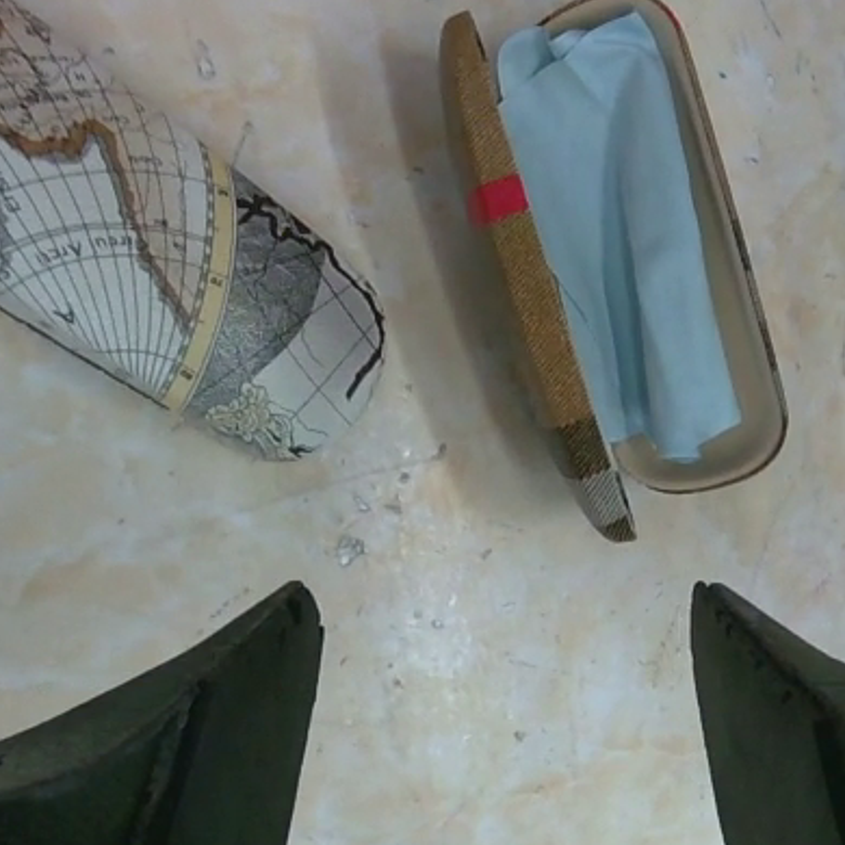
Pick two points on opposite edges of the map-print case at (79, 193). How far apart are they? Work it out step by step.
True size ≈ 5.9 cm
Edge pixels: (5, 311), (138, 100)
Apparent size = sqrt((138 - 5)^2 + (311 - 100)^2) = 249 px
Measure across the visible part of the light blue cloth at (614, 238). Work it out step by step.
True size ≈ 13.5 cm
Edge pixels: (571, 32), (661, 456)
Apparent size = sqrt((661 - 571)^2 + (456 - 32)^2) = 433 px
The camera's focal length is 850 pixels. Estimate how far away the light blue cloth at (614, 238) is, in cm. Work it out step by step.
Depth = focal length * true size / apparent size = 850 * 13.5 / 433 = 26.5 cm
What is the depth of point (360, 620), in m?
0.264
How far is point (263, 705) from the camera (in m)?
0.116
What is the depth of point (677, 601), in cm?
32.4
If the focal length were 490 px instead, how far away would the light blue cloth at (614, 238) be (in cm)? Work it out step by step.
Depth = focal length * true size / apparent size = 490 * 13.5 / 433 = 15.3 cm
